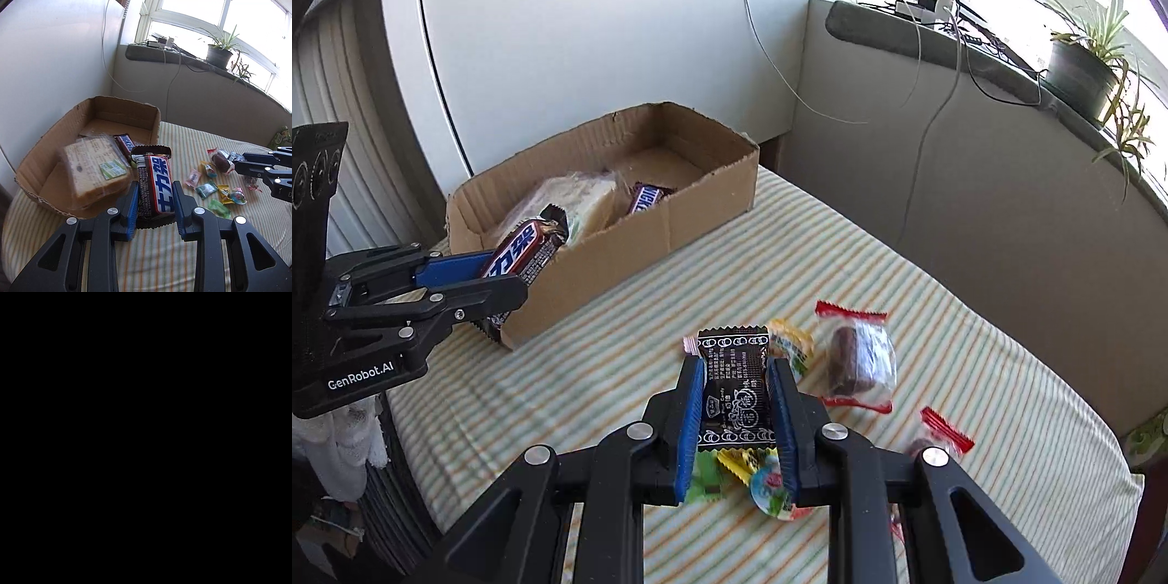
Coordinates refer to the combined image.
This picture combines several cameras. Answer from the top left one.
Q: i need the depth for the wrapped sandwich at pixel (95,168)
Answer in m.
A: About 0.173 metres from the camera.
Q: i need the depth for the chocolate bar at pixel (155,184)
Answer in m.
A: About 0.111 metres from the camera.
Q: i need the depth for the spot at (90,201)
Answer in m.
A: About 0.148 metres from the camera.
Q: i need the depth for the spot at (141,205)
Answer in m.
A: About 0.105 metres from the camera.
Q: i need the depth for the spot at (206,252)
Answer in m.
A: About 0.043 metres from the camera.
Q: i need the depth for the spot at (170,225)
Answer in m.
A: About 0.165 metres from the camera.
